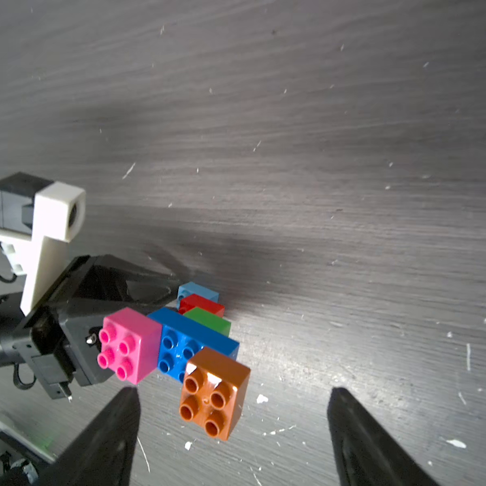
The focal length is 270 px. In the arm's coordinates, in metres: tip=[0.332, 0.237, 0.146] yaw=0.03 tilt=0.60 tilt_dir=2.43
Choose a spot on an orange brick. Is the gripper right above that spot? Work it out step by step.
Orange brick: at (214, 387)
Where the gripper would land: (320, 303)
Offset right in the picture ≈ -0.035 m
Offset up in the picture ≈ -0.022 m
Picture right, in the arm's axes = (cos(yaw), sin(yaw)) = (cos(0.03), sin(0.03)) = (1.000, 0.030)
Picture up, in the arm's axes = (-sin(yaw), cos(yaw)) = (-0.030, 1.000)
Move = offset right × picture right + offset up × picture up = -0.035 × (1.000, 0.030) + (-0.022) × (-0.030, 1.000) = (-0.034, -0.023) m
Target = tip + move = (0.332, 0.237) + (-0.034, -0.023) = (0.298, 0.214) m
Distance to move = √((-0.034)² + (-0.023)²) = 0.041 m
Lined up (within 0.02 m)? 0.041 ≥ 0.02, so no
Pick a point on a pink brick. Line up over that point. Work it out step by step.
Pink brick: at (131, 335)
Where the gripper would land: (320, 303)
Offset right in the picture ≈ -0.091 m
Offset up in the picture ≈ -0.005 m
Picture right, in the arm's axes = (cos(yaw), sin(yaw)) = (cos(0.03), sin(0.03)) = (1.000, 0.030)
Picture up, in the arm's axes = (-sin(yaw), cos(yaw)) = (-0.030, 1.000)
Move = offset right × picture right + offset up × picture up = -0.091 × (1.000, 0.030) + (-0.005) × (-0.030, 1.000) = (-0.091, -0.008) m
Target = tip + move = (0.332, 0.237) + (-0.091, -0.008) = (0.241, 0.229) m
Distance to move = √((-0.091)² + (-0.008)²) = 0.091 m
Lined up already (within 0.02 m)? 0.091 ≥ 0.02, so no
